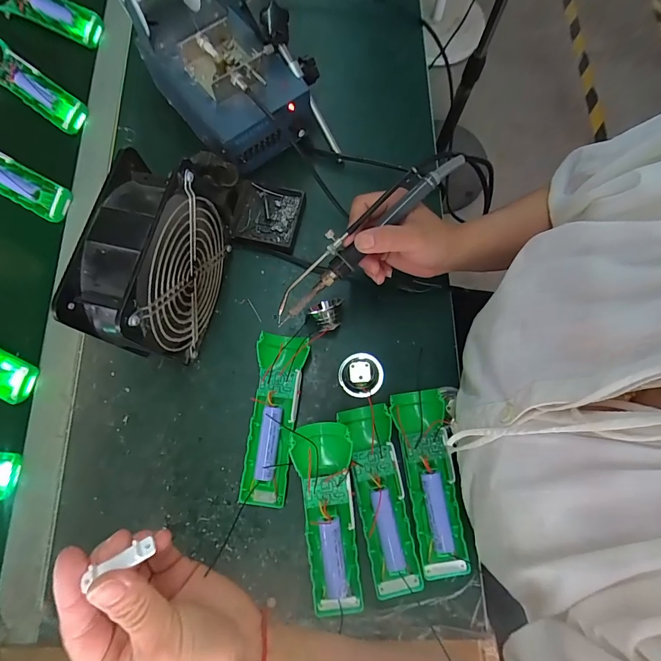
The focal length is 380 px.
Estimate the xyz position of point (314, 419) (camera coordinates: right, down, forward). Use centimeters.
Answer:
(-1.6, 9.0, 38.3)

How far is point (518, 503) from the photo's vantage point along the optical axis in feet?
0.814

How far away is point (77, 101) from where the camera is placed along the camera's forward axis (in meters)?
0.421

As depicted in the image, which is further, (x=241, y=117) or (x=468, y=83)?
(x=468, y=83)

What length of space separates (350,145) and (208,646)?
596 millimetres

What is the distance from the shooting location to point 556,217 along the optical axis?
0.344 meters

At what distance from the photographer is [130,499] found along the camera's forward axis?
0.361 meters

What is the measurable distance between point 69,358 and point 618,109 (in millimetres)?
1400

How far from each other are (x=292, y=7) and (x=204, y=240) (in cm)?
37.3

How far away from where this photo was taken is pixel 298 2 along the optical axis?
1.571 ft

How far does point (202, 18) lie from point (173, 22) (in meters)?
0.032

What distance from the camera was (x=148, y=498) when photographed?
0.361 meters

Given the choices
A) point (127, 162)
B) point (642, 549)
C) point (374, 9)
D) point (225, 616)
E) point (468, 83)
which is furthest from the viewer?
point (468, 83)

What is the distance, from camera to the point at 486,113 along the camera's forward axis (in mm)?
1023

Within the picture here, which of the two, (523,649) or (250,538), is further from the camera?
(250,538)

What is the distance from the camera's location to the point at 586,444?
0.209 metres

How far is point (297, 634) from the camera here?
0.791 feet

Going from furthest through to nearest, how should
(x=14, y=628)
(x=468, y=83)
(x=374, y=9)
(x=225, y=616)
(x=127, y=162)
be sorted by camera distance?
(x=468, y=83) → (x=374, y=9) → (x=14, y=628) → (x=127, y=162) → (x=225, y=616)

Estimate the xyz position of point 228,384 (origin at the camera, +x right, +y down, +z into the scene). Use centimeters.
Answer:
(-10.5, 5.6, 39.1)

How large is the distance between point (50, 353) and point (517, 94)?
1237 millimetres

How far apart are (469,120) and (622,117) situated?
43.8 centimetres

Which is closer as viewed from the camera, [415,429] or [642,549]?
[642,549]

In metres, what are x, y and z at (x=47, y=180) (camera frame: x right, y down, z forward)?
(-0.306, -0.162, 0.411)
